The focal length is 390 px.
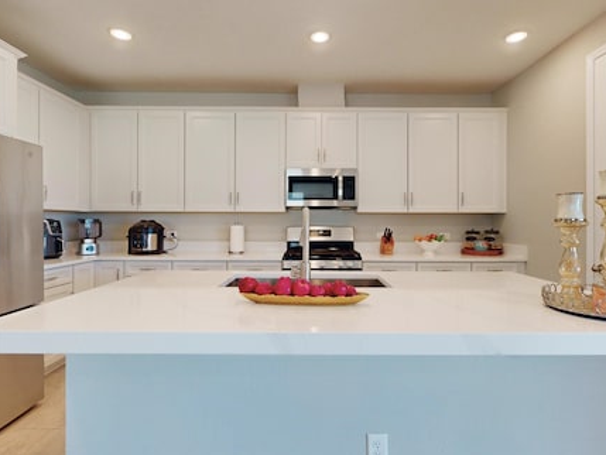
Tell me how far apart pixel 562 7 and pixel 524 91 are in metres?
1.09

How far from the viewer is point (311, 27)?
2715 mm

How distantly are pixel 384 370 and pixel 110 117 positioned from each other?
3597 millimetres

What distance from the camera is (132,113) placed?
379cm

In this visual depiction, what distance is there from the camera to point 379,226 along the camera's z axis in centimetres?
415

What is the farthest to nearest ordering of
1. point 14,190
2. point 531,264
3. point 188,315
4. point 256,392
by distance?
point 531,264
point 14,190
point 256,392
point 188,315

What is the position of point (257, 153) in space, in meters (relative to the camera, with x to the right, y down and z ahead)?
(-0.44, -0.73, 3.80)

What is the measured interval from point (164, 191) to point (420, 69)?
106 inches

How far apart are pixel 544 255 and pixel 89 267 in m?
3.90

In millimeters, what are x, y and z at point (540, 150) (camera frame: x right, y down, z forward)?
(2028, -658, 3230)

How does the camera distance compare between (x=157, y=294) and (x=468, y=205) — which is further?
(x=468, y=205)

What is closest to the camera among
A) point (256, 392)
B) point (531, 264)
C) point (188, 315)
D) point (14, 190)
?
point (188, 315)

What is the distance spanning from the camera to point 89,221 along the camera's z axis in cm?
388

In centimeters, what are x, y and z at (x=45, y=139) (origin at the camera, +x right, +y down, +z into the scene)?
(-215, -74, 327)

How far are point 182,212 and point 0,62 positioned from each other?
1.99 m

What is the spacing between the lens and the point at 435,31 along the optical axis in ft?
9.05

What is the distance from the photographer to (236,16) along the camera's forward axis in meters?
2.59

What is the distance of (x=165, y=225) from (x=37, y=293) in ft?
5.90

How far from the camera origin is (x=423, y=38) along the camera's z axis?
2864 mm

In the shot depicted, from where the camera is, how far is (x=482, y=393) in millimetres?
1424

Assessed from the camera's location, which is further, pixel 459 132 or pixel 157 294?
pixel 459 132

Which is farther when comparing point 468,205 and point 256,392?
point 468,205

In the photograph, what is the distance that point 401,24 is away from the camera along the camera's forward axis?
2.67m
